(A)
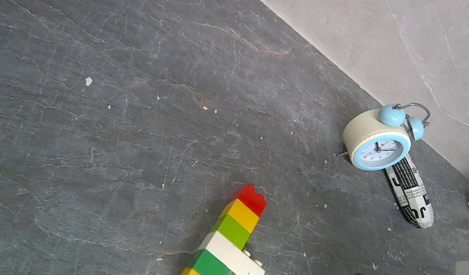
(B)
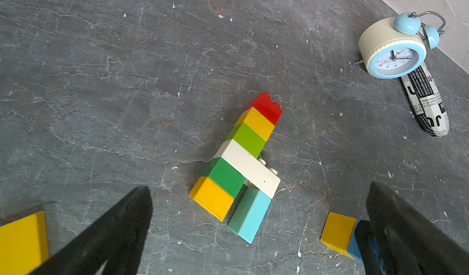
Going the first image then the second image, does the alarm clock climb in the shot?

yes

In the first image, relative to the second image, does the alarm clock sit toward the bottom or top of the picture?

bottom

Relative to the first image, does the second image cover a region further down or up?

down

